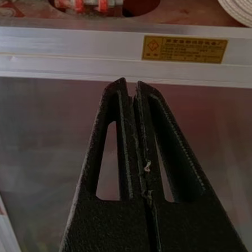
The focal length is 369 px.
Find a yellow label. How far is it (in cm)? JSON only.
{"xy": [183, 49], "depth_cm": 41.1}
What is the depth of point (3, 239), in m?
0.812
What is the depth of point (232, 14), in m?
0.412
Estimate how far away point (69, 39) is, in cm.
41.4
